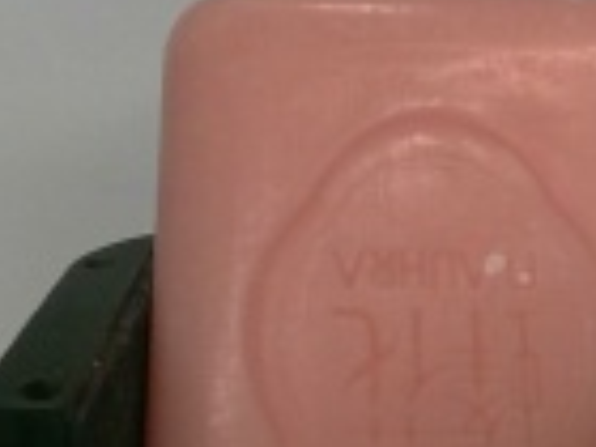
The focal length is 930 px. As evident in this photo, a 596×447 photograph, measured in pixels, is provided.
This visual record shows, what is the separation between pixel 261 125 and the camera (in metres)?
0.084

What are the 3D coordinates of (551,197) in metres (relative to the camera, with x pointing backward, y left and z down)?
(-0.083, -0.023, -0.002)

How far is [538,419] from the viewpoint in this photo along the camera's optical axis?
0.078 metres

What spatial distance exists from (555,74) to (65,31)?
0.149 m

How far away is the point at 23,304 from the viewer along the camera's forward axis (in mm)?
183

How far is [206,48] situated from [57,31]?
0.135 m

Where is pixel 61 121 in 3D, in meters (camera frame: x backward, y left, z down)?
(-0.201, 0.051, -0.022)

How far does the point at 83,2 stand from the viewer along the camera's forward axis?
0.214 m

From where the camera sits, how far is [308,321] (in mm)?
80

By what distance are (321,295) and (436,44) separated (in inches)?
1.03

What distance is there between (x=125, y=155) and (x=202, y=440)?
0.127 m

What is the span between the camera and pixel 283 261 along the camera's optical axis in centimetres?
8.1

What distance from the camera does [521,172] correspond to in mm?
83

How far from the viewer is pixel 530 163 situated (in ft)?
0.274

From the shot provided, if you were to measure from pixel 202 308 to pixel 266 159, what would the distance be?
1.5 centimetres

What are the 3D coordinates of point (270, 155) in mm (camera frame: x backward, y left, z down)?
(-84, 2, -6)

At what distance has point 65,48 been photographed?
20.9cm
